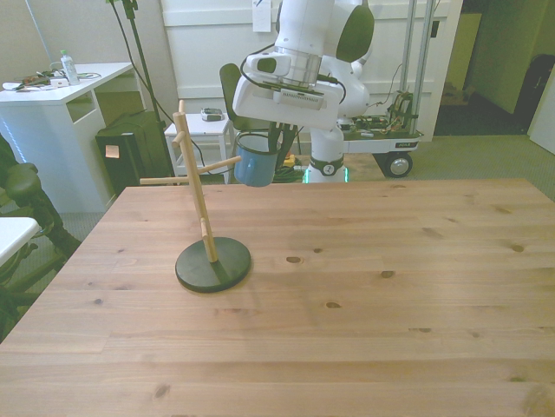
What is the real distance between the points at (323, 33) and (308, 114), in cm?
13.7
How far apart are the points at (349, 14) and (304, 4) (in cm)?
12.0
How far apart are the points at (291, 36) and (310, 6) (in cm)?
5.1
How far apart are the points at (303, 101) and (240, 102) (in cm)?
11.8
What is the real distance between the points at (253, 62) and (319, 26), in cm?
12.0
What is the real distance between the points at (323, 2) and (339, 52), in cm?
11.9
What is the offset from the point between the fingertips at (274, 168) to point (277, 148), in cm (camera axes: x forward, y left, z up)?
-3.0, -0.7, 3.6
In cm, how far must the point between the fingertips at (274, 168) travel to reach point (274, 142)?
6.1
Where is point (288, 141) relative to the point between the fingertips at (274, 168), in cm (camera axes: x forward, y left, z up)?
-3.4, -2.7, 5.0
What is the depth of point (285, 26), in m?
0.550
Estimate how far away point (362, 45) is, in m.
0.618
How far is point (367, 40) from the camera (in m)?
0.615
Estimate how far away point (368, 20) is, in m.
0.604
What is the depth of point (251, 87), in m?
0.583
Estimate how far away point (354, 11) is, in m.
0.603
